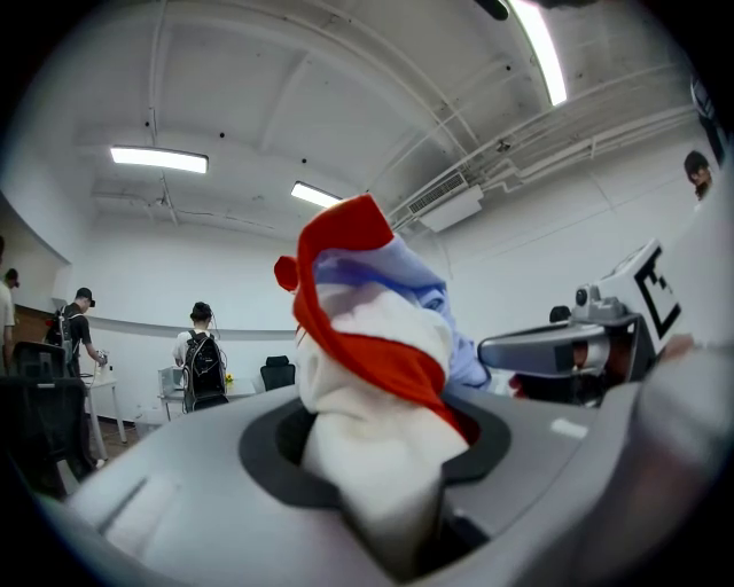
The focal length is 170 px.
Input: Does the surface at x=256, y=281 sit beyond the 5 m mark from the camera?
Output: No
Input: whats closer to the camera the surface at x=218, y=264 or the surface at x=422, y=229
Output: The surface at x=218, y=264
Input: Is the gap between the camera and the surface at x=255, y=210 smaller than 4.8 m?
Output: Yes
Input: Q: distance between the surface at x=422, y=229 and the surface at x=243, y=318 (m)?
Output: 3.30 m
